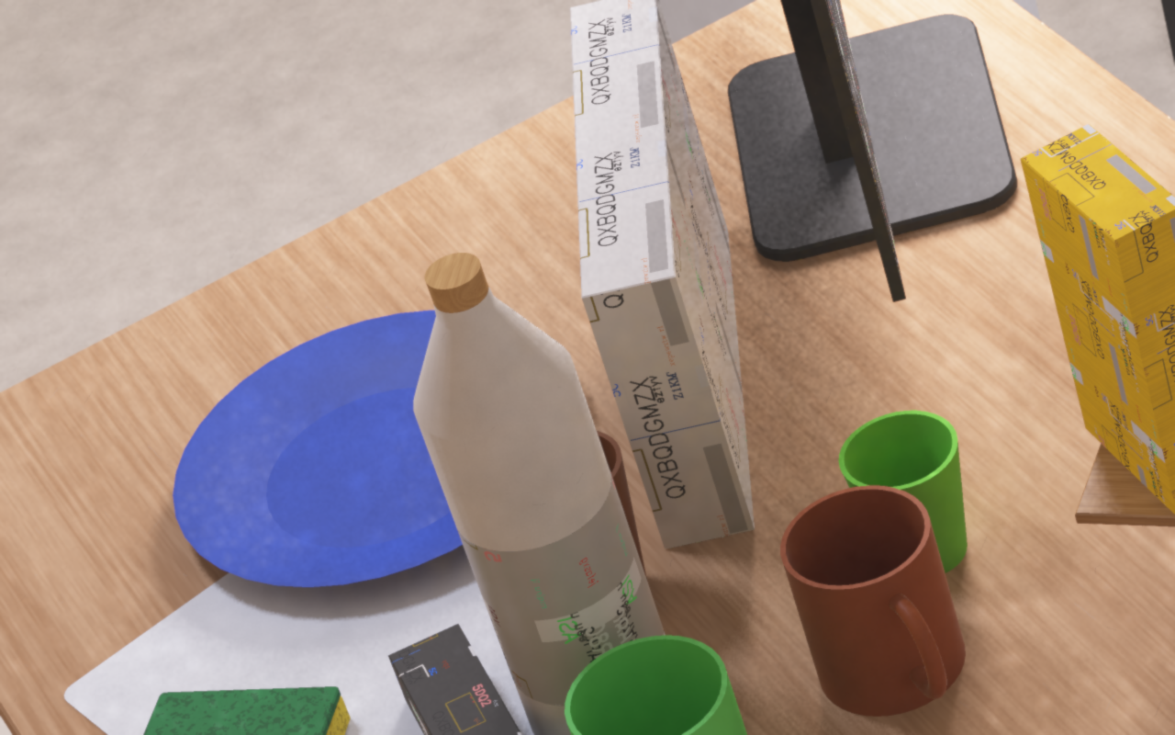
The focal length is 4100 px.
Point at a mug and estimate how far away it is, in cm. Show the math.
Location: (873, 600)
Endpoints: (842, 491), (905, 711)
Span in pixels = √((905 − 842)² + (711 − 491)²) = 229 px
Physical span ≈ 12.5 cm
Depth = focal length × physical span ÷ span in pixels = 4100 × 12.5 ÷ 229 = 223.8 cm
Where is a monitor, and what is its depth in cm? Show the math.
Location: (909, 123)
Endpoints: (741, 167), (1002, 122)
Span in pixels = √((1002 − 741)² + (167 − 122)²) = 265 px
Physical span ≈ 17.0 cm
Depth = focal length × physical span ÷ span in pixels = 4100 × 17.0 ÷ 265 = 263.0 cm
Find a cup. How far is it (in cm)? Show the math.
Location: (913, 469)
Endpoints: (865, 424), (964, 513)
Span in pixels = √((964 − 865)² + (513 − 424)²) = 133 px
Physical span ≈ 7.5 cm
Depth = focal length × physical span ÷ span in pixels = 4100 × 7.5 ÷ 133 = 231.2 cm
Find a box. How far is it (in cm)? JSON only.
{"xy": [658, 272], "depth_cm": 227.5}
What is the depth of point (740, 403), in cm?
245.8
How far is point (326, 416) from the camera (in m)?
2.57
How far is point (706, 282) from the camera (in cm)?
242.0
